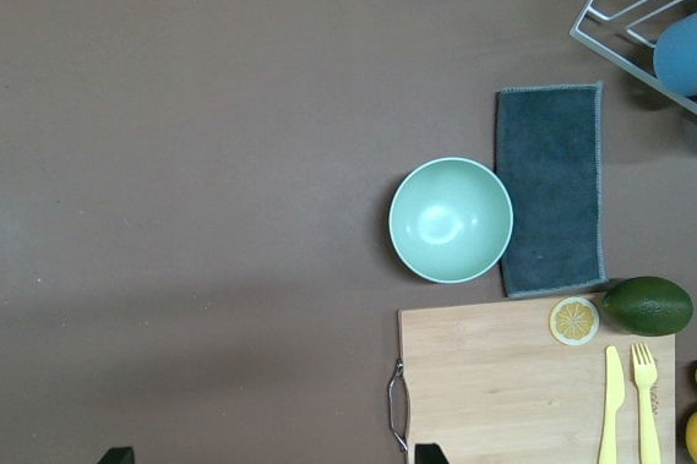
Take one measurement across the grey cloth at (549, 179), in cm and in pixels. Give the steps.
Physical size ≈ 23.6 cm
Endpoints: (547, 87), (552, 291)
Apparent size = sqrt((552 - 547)^2 + (291 - 87)^2) = 204 px
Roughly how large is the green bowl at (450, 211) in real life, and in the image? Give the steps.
Physical size ≈ 13.3 cm
Endpoints: (451, 158), (451, 282)
Apparent size = 282 - 158 = 124 px
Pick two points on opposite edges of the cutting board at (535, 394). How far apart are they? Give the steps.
Physical size ≈ 32.4 cm
Endpoints: (408, 402), (673, 387)
Apparent size = sqrt((673 - 408)^2 + (402 - 387)^2) = 265 px
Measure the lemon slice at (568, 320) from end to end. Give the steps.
Physical size ≈ 5.8 cm
Endpoints: (549, 320), (598, 320)
Apparent size = 598 - 549 = 49 px
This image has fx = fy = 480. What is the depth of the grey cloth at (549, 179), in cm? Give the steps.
Distance = focal length * physical size / apparent size = 480 * 23.6 / 204 = 55.5 cm
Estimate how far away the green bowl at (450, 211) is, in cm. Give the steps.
Distance = focal length * physical size / apparent size = 480 * 13.3 / 124 = 51.5 cm
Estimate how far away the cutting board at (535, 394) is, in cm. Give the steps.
Distance = focal length * physical size / apparent size = 480 * 32.4 / 265 = 58.7 cm
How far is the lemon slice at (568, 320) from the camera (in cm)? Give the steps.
Distance = focal length * physical size / apparent size = 480 * 5.8 / 49 = 56.8 cm
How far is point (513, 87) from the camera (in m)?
0.541
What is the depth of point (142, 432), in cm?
57.3
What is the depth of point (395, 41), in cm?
53.5
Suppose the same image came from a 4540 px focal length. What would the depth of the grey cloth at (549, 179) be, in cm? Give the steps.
Distance = focal length * physical size / apparent size = 4540 * 23.6 / 204 = 525.2 cm
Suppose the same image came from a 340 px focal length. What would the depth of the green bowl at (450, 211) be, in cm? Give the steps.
Distance = focal length * physical size / apparent size = 340 * 13.3 / 124 = 36.5 cm
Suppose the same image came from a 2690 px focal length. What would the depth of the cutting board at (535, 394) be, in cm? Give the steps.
Distance = focal length * physical size / apparent size = 2690 * 32.4 / 265 = 328.9 cm
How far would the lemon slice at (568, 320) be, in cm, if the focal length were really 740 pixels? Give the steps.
Distance = focal length * physical size / apparent size = 740 * 5.8 / 49 = 87.6 cm
